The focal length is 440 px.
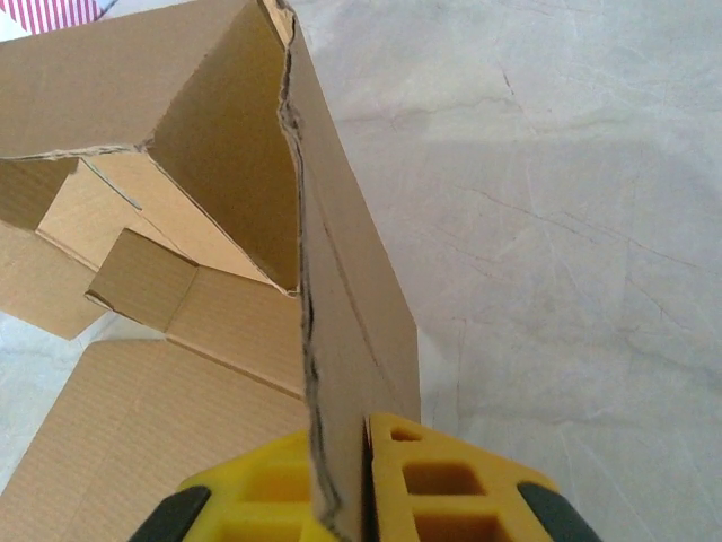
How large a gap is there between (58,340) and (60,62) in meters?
0.24

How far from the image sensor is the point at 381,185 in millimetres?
250

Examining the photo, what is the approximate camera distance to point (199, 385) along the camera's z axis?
0.24 meters

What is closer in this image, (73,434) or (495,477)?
(495,477)

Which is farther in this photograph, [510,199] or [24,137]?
[510,199]

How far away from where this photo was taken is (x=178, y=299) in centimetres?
26.4

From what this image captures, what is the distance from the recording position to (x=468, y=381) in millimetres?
187

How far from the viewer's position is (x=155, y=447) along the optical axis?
23.2cm

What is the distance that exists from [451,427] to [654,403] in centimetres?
7.4

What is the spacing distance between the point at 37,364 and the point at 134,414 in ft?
0.36

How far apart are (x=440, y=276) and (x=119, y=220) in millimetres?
166

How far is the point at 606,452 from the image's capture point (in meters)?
0.16

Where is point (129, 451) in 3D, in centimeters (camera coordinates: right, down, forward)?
(-12.2, 9.6, 23.7)

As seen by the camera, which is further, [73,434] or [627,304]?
[73,434]

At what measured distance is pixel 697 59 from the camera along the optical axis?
0.684 ft

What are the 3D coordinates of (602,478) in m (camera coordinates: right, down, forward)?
(0.087, 0.073, 0.155)

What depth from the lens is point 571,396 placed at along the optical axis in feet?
0.56
